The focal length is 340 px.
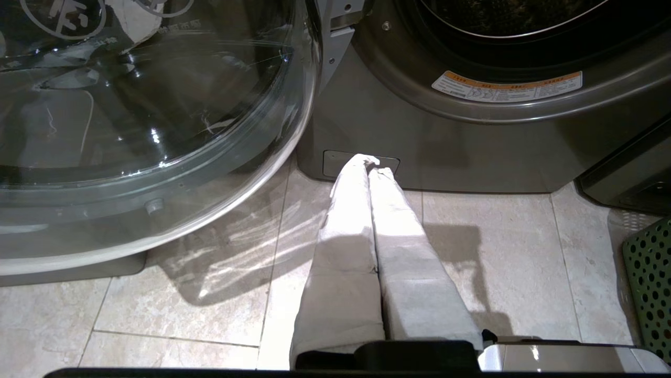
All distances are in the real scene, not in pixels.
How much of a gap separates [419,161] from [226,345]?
0.532 meters

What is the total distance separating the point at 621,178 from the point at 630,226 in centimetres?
15.8

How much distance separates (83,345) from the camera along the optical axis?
25.53 inches

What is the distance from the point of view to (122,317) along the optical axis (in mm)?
674

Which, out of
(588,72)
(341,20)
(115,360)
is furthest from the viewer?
(115,360)

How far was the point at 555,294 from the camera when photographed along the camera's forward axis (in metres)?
0.744

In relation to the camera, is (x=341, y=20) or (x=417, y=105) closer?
(x=341, y=20)

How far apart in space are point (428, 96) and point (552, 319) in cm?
55.1

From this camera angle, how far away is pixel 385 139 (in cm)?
65.3

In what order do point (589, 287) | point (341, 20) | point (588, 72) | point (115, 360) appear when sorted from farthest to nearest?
point (589, 287), point (115, 360), point (588, 72), point (341, 20)

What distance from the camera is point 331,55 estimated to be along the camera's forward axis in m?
0.393

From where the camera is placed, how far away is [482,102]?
1.908 ft

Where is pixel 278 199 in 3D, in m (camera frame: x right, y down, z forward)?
(-0.134, 0.020, 0.811)

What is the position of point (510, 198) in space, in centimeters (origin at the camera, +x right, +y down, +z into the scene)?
(43.7, 1.9, 84.7)

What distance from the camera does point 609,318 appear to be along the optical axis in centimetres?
72.5

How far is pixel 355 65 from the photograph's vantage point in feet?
1.637

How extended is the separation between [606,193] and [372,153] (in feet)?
1.926

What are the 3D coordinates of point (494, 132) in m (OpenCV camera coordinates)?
(0.287, -0.106, 0.617)

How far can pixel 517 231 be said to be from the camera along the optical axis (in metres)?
0.809

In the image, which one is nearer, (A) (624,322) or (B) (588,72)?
(B) (588,72)

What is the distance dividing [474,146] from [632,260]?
0.468m

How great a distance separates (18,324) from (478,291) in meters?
0.930

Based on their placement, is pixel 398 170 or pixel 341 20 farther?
pixel 398 170
